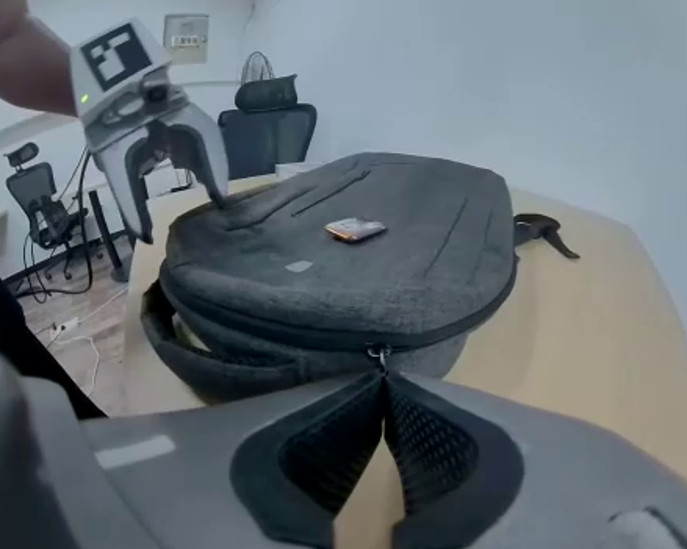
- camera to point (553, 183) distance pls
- 54.6 centimetres.
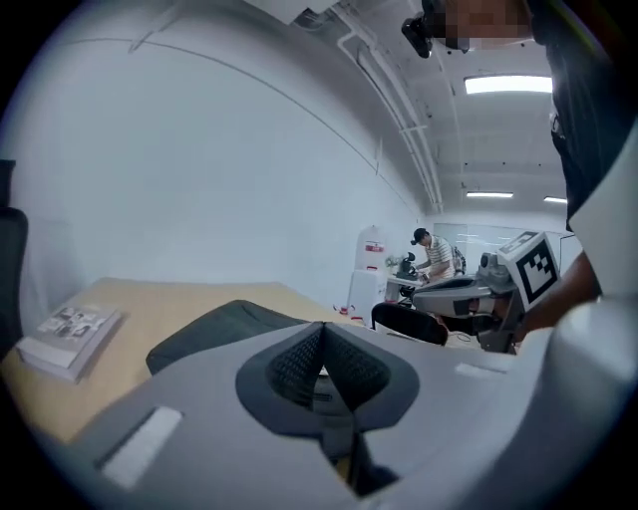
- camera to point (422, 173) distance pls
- 219.2 centimetres.
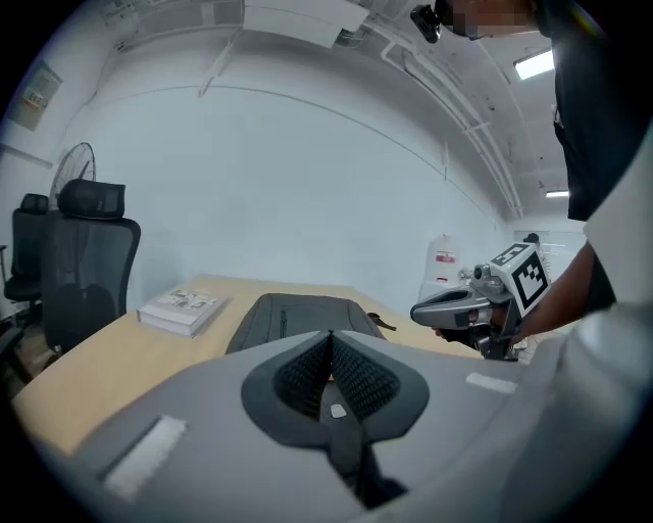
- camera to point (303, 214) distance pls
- 93.1 centimetres.
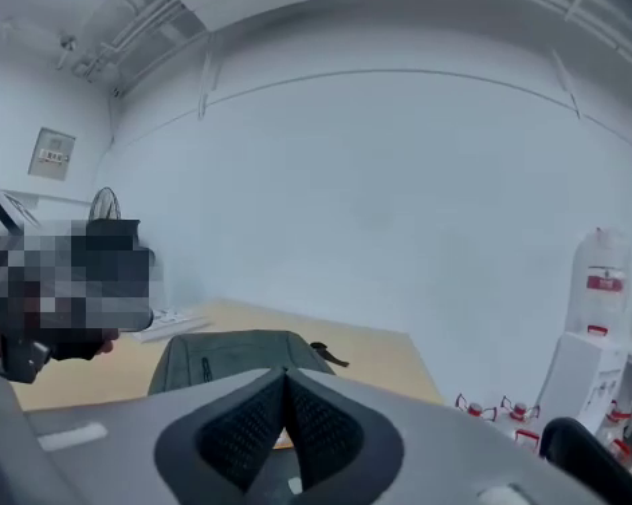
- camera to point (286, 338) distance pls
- 42.5 centimetres.
